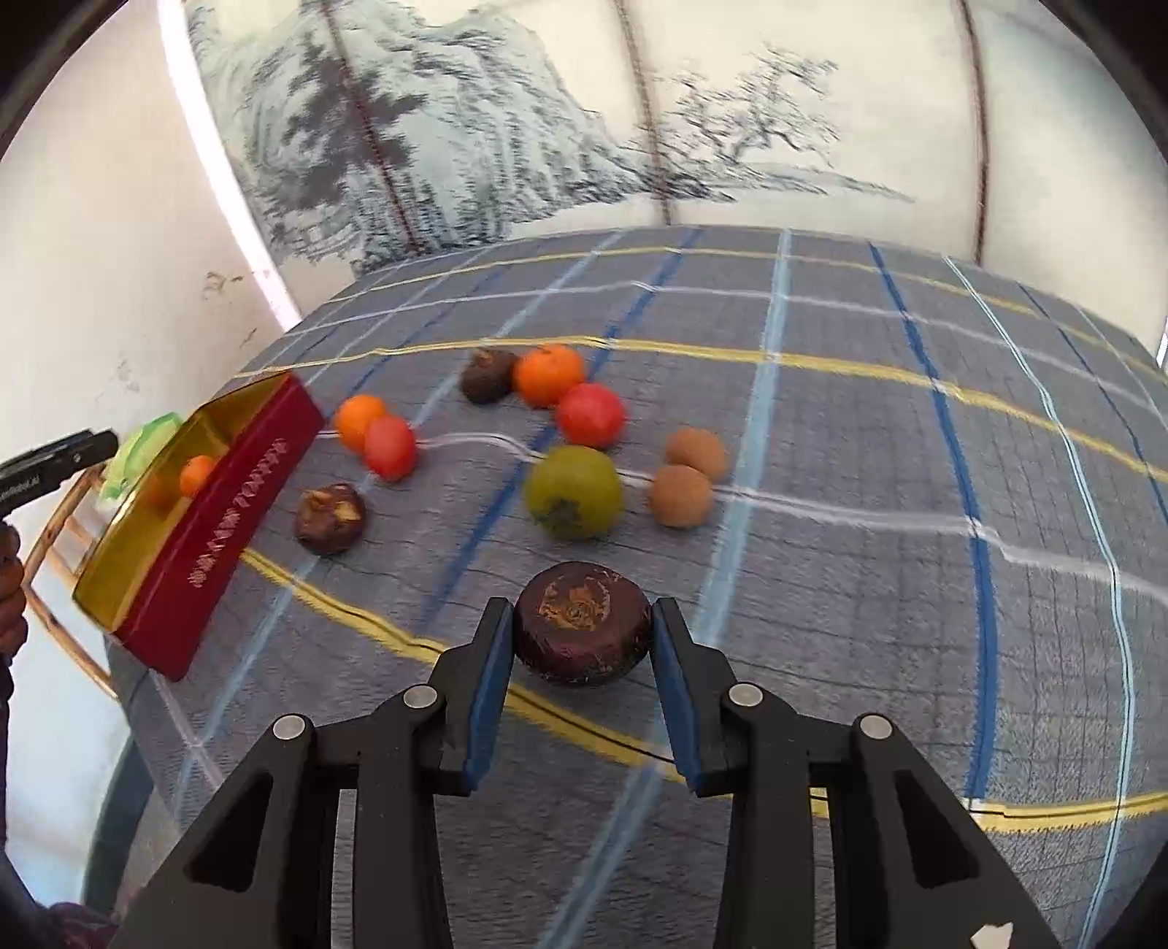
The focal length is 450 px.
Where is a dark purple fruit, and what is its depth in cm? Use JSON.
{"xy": [580, 631], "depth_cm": 10.7}
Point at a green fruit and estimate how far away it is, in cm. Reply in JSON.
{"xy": [573, 491], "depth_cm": 16.0}
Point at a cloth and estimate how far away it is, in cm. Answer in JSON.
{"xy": [874, 452], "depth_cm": 17.6}
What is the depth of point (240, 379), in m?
0.500
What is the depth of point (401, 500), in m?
0.221
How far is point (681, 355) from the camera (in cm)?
26.2
